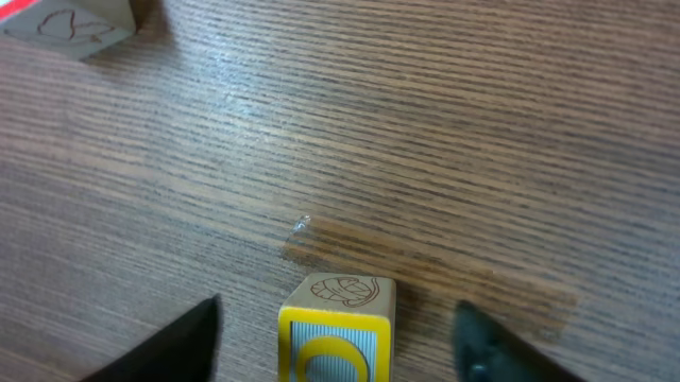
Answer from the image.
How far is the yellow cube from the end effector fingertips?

0.9 cm

